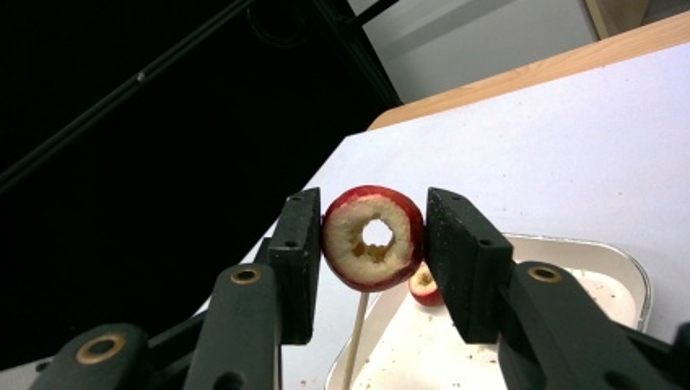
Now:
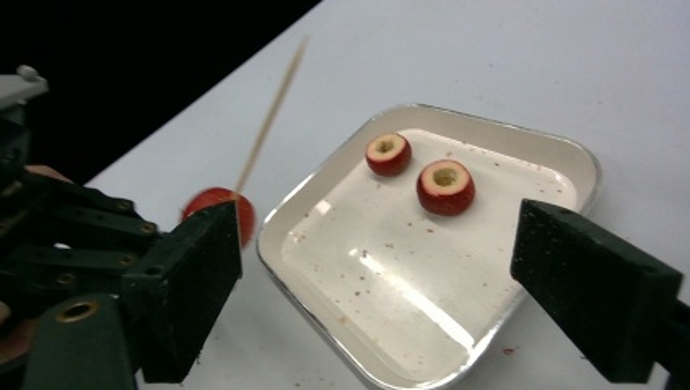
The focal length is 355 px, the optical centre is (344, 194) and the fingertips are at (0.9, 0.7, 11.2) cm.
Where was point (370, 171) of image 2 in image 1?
[418, 305]
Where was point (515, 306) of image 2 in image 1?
out of view
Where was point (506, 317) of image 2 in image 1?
out of view
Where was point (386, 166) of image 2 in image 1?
[432, 297]
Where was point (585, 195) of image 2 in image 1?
[641, 300]
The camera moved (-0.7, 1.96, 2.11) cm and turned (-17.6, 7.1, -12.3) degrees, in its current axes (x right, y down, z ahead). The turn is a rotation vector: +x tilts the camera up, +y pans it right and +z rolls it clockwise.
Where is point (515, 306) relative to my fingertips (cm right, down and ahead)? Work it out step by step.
In image 1: out of view, so can't triangulate
Depth by eye: about 13.7 cm
Right of the camera = (x - centre x) * depth / focal length = (515 - 344) * 13.7 / 355 = 6.6 cm
Down from the camera = (y - centre y) * depth / focal length = (306 - 194) * 13.7 / 355 = 4.3 cm
From the fingertips = (right, down, depth) - fingertips = (6.6, 4.3, 13.7) - (0.9, 0.7, 11.2) = (5.7, 3.6, 2.5) cm
Between the fingers? no
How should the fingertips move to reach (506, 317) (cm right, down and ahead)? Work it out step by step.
In image 1: out of view, so can't triangulate
Depth by eye: about 13.5 cm
Right of the camera = (x - centre x) * depth / focal length = (506 - 344) * 13.5 / 355 = 6.2 cm
Down from the camera = (y - centre y) * depth / focal length = (317 - 194) * 13.5 / 355 = 4.7 cm
From the fingertips = (right, down, depth) - fingertips = (6.2, 4.7, 13.5) - (0.9, 0.7, 11.2) = (5.3, 4.0, 2.3) cm
Between the fingers? no
